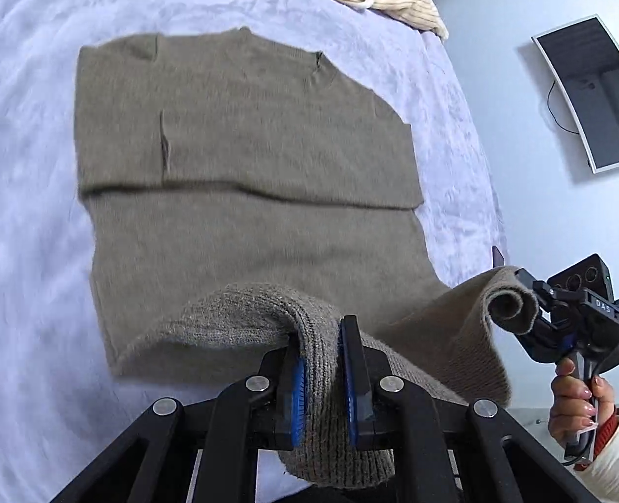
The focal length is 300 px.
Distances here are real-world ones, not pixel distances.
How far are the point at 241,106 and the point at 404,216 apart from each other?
0.857 ft

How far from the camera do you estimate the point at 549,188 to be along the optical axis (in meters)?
1.010

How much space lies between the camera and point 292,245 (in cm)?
28.4

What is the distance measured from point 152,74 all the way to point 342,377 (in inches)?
11.84

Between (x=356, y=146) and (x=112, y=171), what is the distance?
0.969 ft

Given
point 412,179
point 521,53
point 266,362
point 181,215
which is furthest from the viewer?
point 521,53

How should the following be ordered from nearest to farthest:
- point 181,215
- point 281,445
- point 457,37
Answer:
point 281,445 < point 181,215 < point 457,37

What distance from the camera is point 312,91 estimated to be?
1.171 ft

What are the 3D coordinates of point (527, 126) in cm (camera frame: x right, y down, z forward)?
(100.3, -58.1, 104.6)

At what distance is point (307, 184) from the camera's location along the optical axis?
31.3 centimetres

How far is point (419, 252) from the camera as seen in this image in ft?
1.348

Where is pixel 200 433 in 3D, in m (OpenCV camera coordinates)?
(-0.029, 0.047, 0.064)

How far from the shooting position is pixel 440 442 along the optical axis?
0.174 ft

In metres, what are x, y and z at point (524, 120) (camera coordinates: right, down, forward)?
(0.993, -0.613, 1.053)

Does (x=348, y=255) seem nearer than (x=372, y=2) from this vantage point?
Yes

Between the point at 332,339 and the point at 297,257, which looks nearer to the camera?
the point at 332,339

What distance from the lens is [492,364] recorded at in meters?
0.173

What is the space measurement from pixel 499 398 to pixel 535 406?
1.487 metres

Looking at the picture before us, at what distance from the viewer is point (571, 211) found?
94.2 centimetres

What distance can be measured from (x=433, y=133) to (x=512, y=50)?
47.38 inches

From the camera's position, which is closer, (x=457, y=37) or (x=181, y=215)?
(x=181, y=215)

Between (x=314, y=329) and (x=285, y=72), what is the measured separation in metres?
0.342

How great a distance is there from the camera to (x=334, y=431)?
0.284 ft
